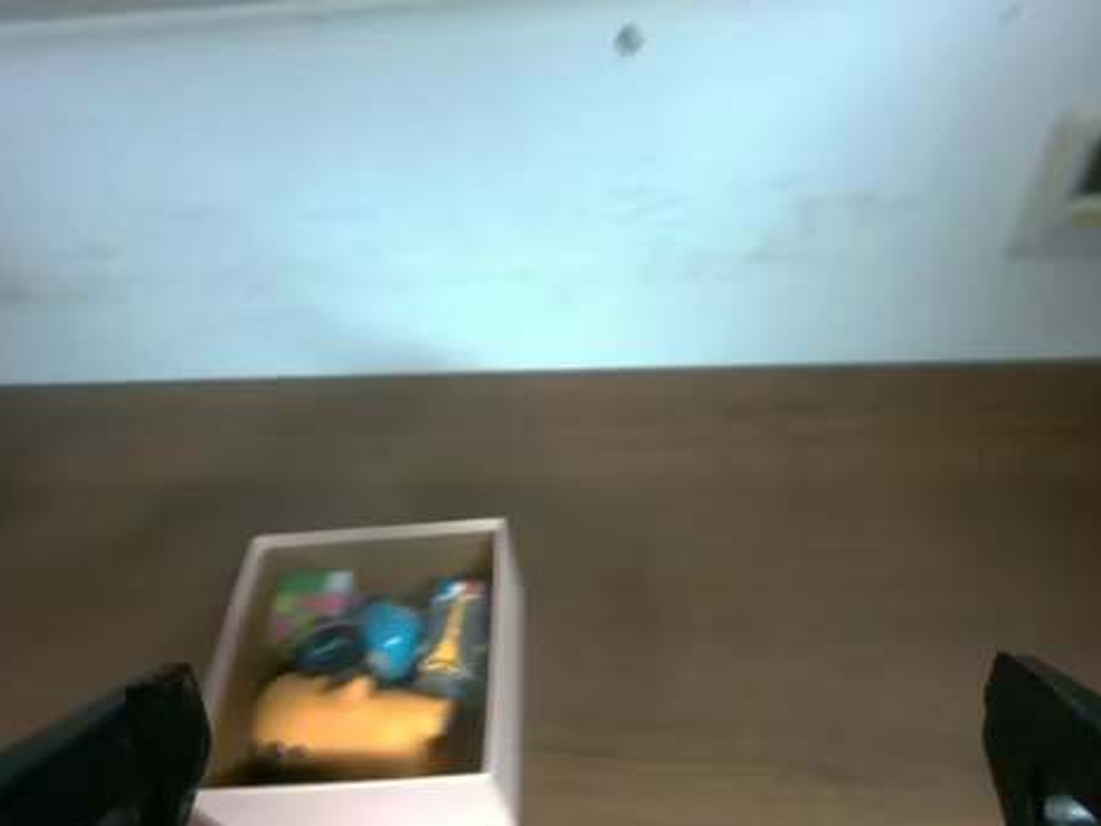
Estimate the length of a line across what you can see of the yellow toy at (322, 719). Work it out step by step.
Physical span ≈ 12.8 cm
Opposite edges: (256, 711), (441, 734)
Apparent span = √((441 - 256)² + (734 - 711)²) = 186 px
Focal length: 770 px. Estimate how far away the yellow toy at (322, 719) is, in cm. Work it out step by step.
Depth = focal length · physical span / apparent span = 770 · 12.8 / 186 = 53.0 cm
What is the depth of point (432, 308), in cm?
78.0
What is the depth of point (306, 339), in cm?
81.6
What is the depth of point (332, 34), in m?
0.598
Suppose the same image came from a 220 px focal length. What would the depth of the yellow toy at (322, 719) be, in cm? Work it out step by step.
Depth = focal length · physical span / apparent span = 220 · 12.8 / 186 = 15.1 cm
